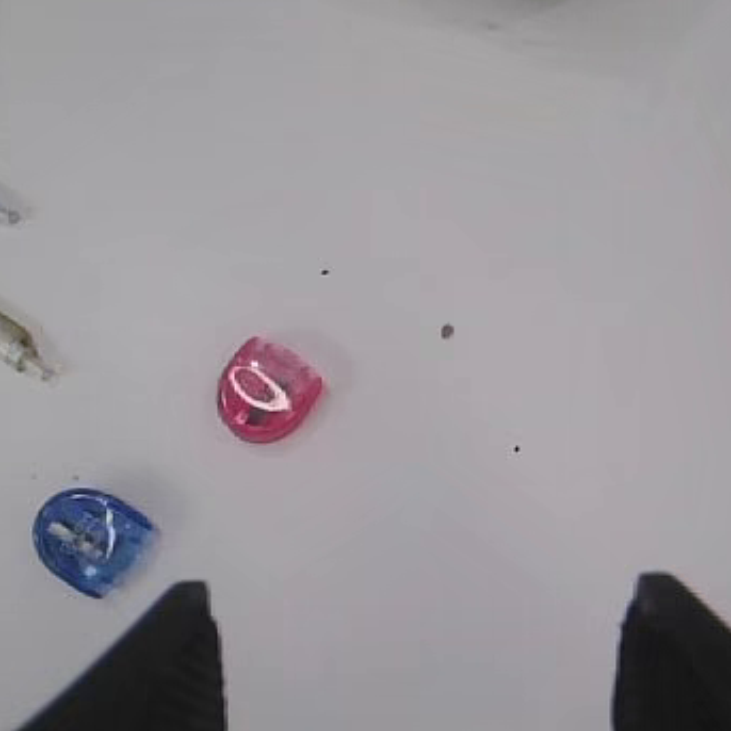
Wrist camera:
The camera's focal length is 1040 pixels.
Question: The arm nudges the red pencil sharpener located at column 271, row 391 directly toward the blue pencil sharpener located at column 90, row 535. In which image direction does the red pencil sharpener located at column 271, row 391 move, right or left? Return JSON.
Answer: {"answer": "left"}

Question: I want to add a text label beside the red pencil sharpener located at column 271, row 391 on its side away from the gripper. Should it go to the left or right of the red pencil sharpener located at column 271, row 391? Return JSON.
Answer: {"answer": "left"}

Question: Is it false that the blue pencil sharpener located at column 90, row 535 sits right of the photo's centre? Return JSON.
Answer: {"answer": "yes"}

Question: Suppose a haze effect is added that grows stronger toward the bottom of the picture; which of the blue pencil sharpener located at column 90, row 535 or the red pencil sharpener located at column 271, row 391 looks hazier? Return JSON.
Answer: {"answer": "the blue pencil sharpener"}

